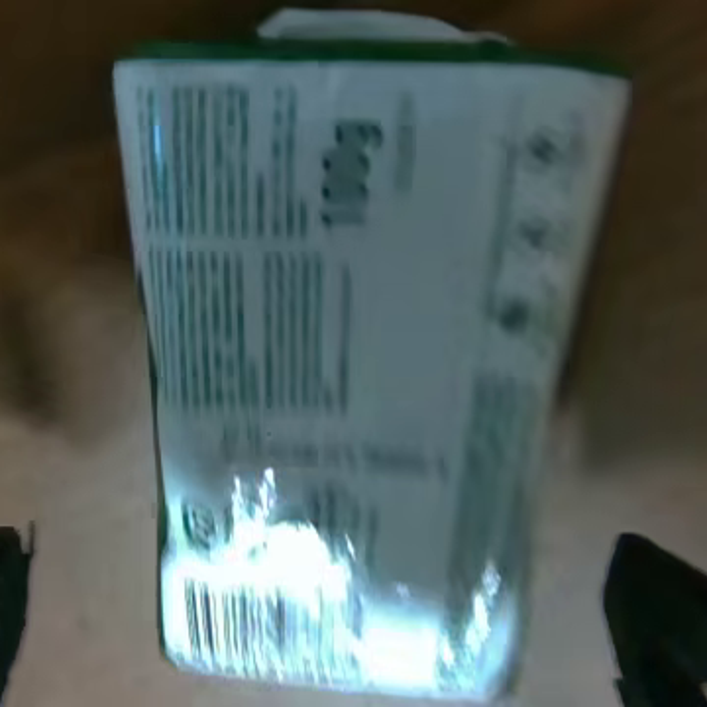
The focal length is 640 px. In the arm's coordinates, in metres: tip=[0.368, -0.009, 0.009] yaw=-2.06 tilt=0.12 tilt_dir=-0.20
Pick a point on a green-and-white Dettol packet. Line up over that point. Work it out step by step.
Green-and-white Dettol packet: pixel (368, 175)
Spot straight below the gripper: (311, 584)
Offset right in the image ≈ 0.006 m
Offset up in the image ≈ 0.060 m
Image right, in the arm's axes = (cos(yaw), sin(yaw)) = (cos(-2.06), sin(-2.06)) = (-0.470, -0.883)
Image up, in the arm's axes = (-sin(yaw), cos(yaw)) = (0.883, -0.470)
Move = offset right × image right + offset up × image up = 0.006 × (-0.470, -0.883) + 0.060 × (0.883, -0.470) = (0.050, -0.033) m
Goal = tip + move = (0.368, -0.009) + (0.050, -0.033) = (0.418, -0.042) m
Length of the move = √(0.050² + (-0.033)²) = 0.060 m
Already lined up (within 0.02 m)? 0.060 ≥ 0.02, so no
